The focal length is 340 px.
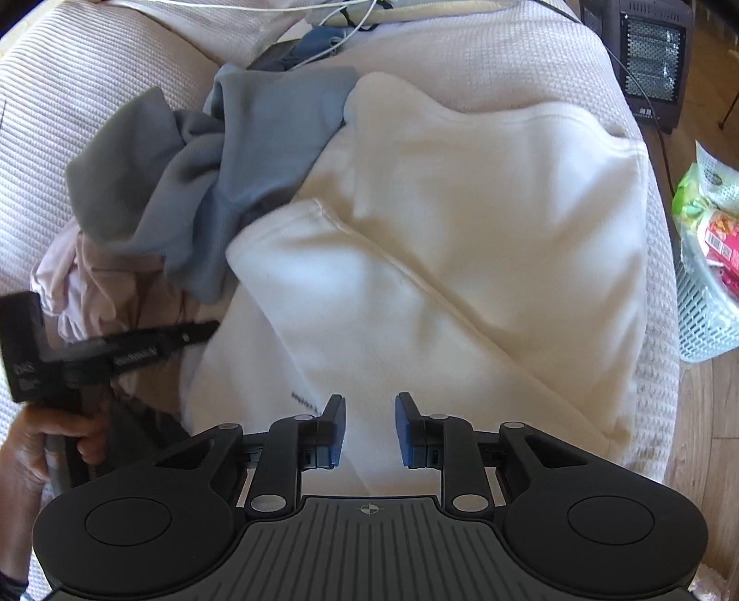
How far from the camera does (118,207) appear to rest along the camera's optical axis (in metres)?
0.213

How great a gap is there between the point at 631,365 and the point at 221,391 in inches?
11.20

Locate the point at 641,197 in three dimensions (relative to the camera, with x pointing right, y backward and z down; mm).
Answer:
(197, -183, -89)

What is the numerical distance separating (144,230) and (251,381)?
5.42 inches

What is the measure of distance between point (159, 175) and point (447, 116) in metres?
0.263

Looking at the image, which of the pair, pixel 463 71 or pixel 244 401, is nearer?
pixel 244 401

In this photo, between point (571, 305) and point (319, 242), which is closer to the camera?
point (571, 305)

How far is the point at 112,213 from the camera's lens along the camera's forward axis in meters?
0.207

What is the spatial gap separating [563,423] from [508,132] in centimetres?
21.4

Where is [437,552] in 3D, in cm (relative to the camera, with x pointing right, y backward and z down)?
(1.1, -4.6, 3.7)

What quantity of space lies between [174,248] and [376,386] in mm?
184

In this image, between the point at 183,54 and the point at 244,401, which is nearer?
the point at 244,401

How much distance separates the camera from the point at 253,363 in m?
0.236

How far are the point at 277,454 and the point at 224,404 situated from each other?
186mm

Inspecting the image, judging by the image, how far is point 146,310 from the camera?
0.304 meters

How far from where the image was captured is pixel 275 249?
0.247m

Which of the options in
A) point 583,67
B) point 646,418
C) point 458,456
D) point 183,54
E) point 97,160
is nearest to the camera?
point 458,456

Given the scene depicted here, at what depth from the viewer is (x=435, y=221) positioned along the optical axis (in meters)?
0.227

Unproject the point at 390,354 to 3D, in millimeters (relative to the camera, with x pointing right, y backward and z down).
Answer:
(11, -203, 20)

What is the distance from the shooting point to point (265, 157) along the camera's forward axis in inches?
10.13

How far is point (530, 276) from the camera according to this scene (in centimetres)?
19.0

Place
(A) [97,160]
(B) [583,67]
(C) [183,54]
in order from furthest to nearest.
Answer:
(C) [183,54] → (B) [583,67] → (A) [97,160]

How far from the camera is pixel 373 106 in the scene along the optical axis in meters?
0.246
